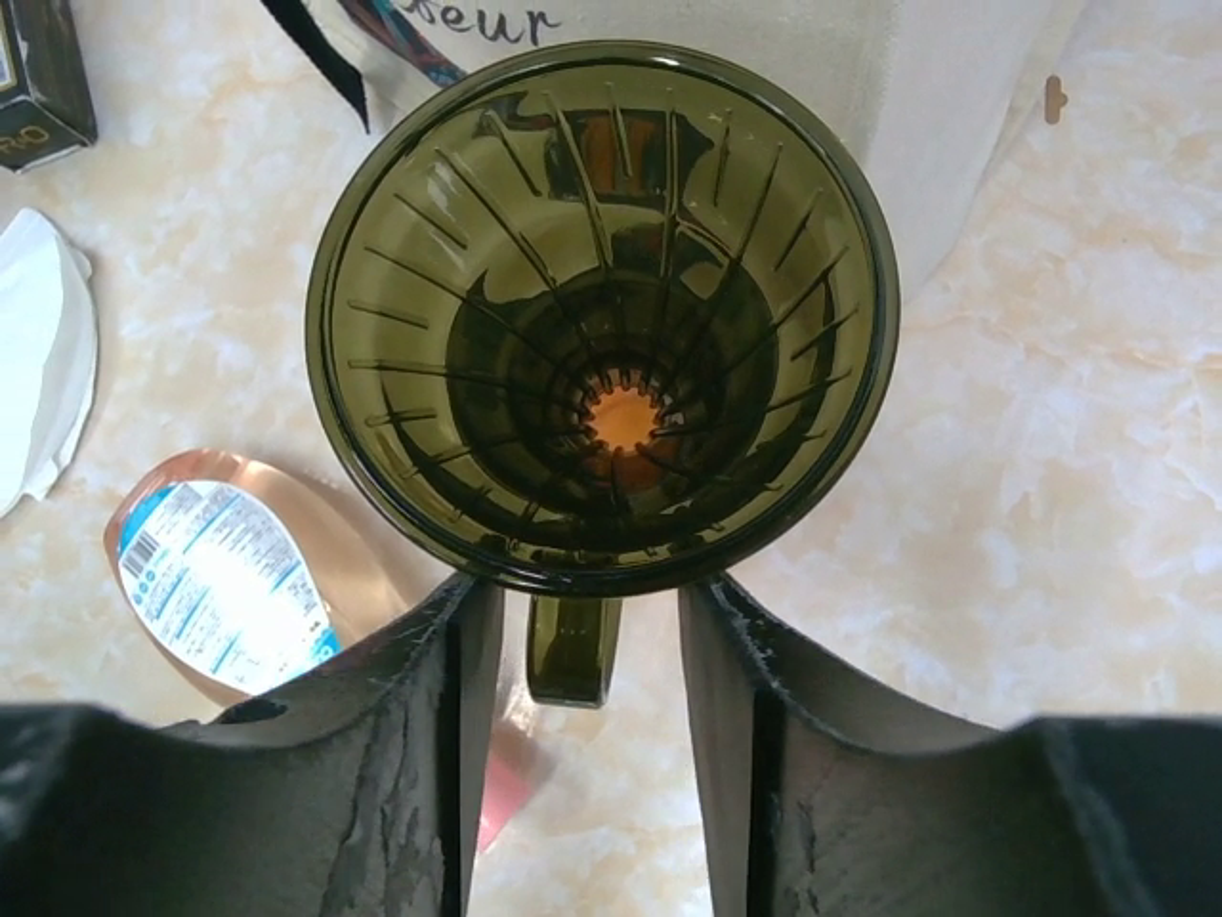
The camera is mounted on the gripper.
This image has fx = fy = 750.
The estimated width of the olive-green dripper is 0.103 meters.
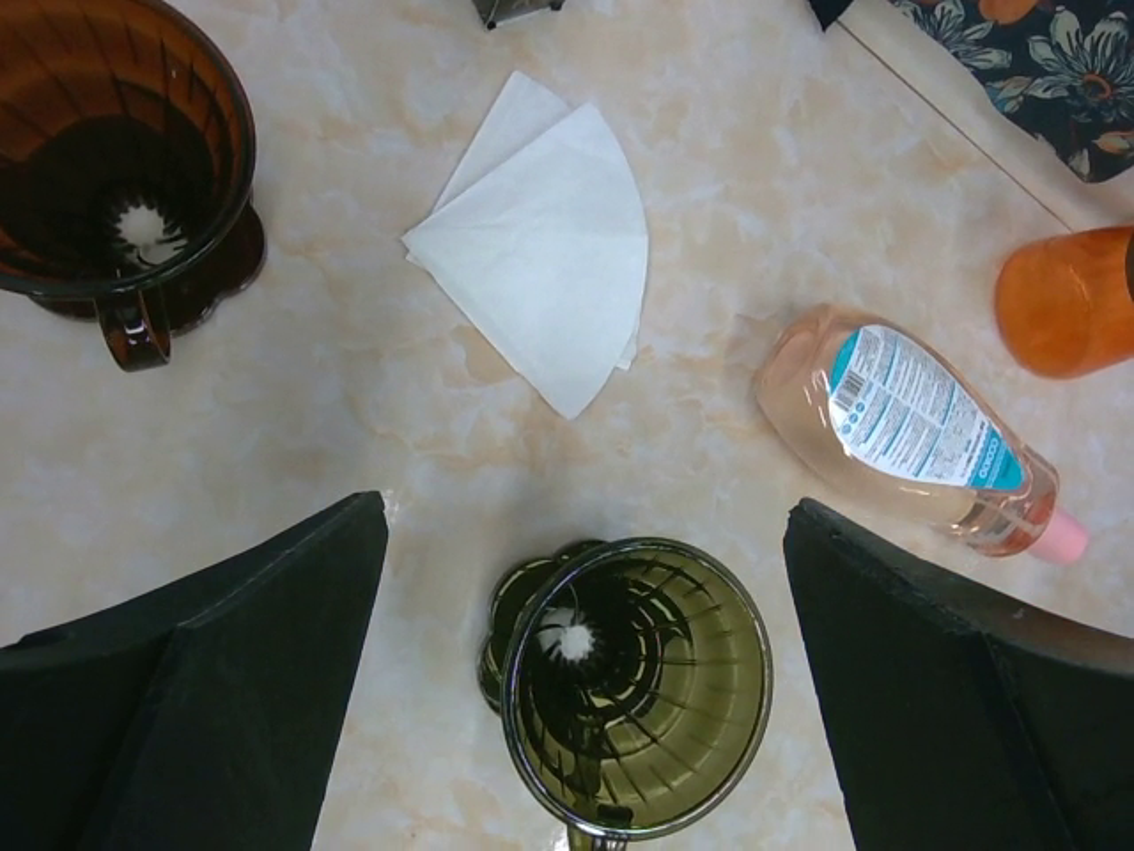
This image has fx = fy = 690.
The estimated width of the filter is 0.120 meters.
